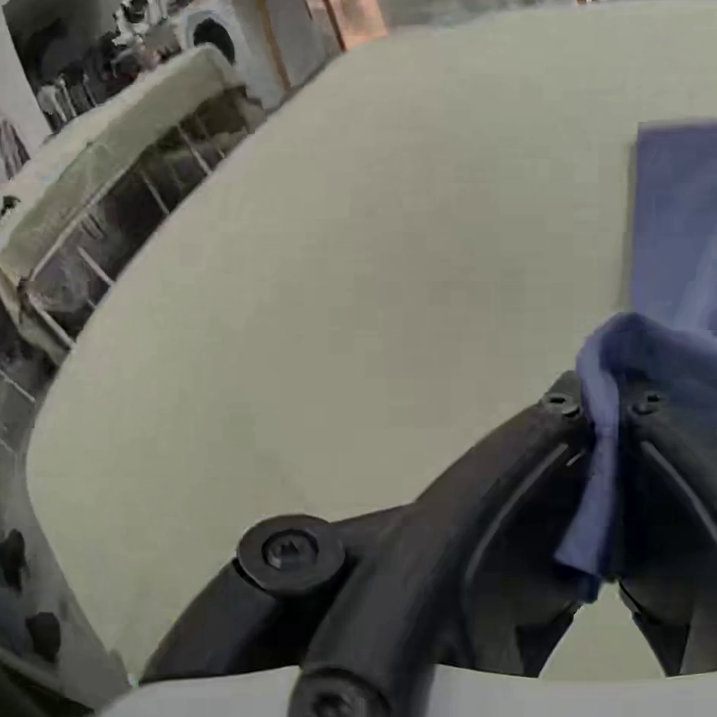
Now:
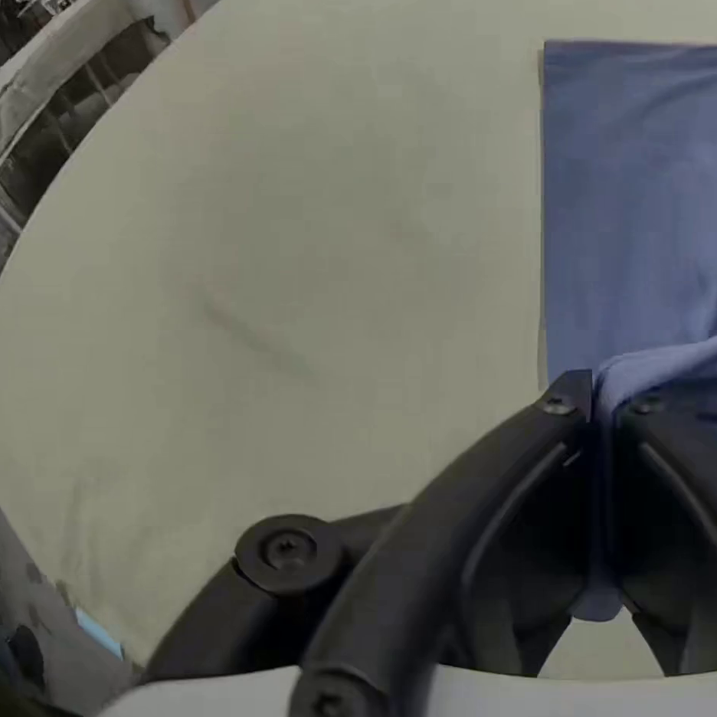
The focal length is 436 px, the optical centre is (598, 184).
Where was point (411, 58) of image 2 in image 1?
[497, 196]
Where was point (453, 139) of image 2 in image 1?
[542, 319]
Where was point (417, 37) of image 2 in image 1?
[504, 167]
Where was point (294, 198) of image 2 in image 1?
[369, 367]
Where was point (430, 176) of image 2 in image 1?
[516, 366]
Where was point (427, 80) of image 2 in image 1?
[515, 229]
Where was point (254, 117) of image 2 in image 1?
[330, 250]
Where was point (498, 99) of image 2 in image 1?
[593, 265]
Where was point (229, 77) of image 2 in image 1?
[308, 189]
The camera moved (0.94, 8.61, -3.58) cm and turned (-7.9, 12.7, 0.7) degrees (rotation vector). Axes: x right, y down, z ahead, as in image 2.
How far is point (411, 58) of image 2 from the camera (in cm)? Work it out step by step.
In image 1: (497, 196)
Lens distortion: too large to triangulate
Depth by eye ≈ 39.8 cm
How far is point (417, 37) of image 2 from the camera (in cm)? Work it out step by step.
In image 1: (504, 167)
Lens distortion: too large to triangulate
Depth by eye ≈ 42.9 cm
